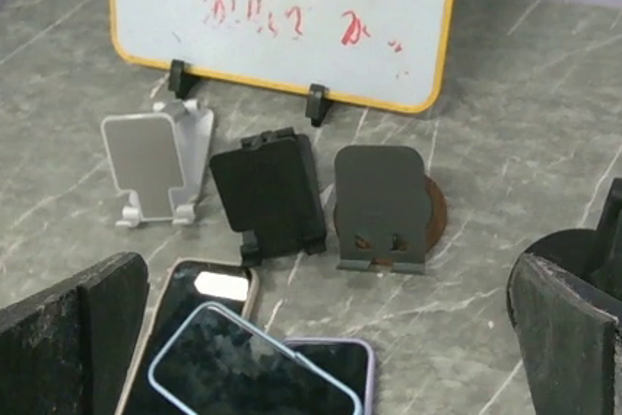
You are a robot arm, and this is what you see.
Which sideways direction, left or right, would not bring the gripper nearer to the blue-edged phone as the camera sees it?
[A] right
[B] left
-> A
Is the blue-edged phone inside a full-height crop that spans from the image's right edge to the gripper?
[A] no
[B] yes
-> A
